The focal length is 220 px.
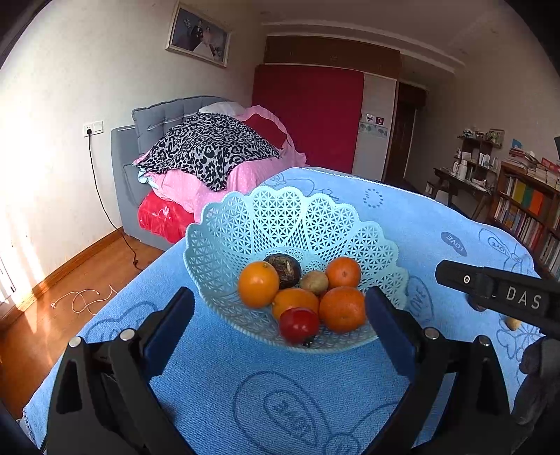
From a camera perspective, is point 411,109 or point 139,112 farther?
point 411,109

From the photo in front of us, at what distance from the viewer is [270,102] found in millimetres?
3150

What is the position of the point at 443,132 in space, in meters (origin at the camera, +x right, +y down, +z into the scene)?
(3.000, -1.763, 2.749)

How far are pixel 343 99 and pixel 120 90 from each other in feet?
9.945

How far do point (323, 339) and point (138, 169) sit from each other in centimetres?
157.0

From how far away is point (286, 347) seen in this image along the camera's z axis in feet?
0.381

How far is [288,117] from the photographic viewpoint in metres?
3.172

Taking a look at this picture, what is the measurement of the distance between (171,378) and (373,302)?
0.144m

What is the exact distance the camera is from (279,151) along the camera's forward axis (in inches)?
63.32

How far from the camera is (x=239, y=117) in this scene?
1941mm

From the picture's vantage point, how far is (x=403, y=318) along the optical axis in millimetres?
75

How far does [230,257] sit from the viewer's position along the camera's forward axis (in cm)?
22.6

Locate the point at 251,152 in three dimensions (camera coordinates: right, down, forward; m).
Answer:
(-0.153, -0.446, 1.185)

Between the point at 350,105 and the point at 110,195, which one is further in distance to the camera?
the point at 350,105

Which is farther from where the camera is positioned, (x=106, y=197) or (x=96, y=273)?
(x=106, y=197)

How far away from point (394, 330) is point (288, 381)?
10.1 cm

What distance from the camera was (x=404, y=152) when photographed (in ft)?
15.153
